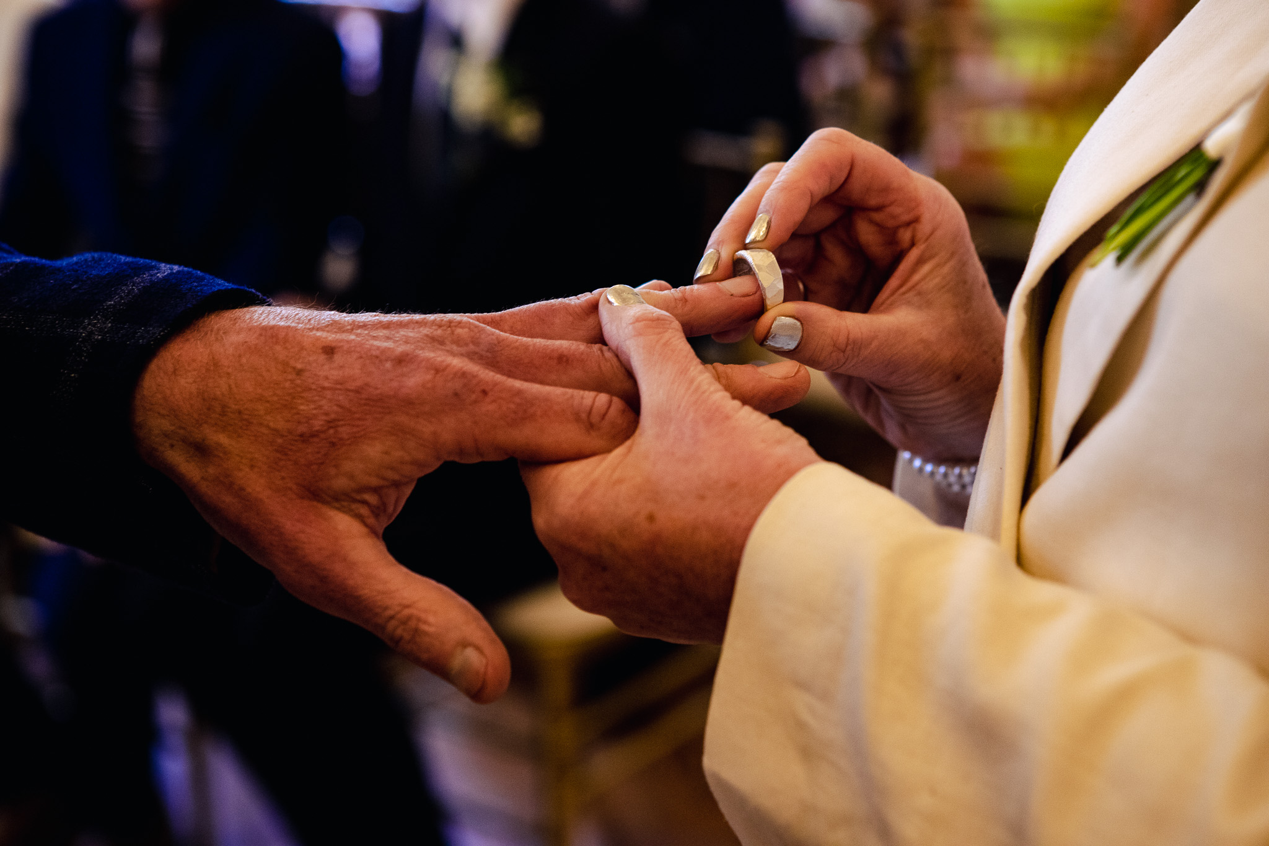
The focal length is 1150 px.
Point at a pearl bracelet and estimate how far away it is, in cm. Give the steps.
Pixel: (944, 473)
Endpoints: (900, 457), (972, 482)
Apparent span = √((972 - 900)² + (482 - 457)²) = 76 px
Real span ≈ 2.6 cm
Distance from the camera = focal length · real span / apparent span = 1150 · 2.6 / 76 = 39.3 cm
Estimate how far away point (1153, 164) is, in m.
0.269
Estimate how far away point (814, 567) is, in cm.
25.8
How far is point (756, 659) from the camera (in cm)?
26.7
